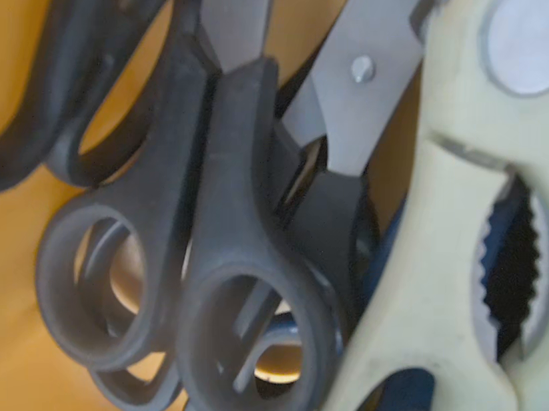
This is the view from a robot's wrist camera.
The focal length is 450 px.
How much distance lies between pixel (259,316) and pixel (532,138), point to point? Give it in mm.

roughly 58 mm

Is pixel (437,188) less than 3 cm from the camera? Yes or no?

no

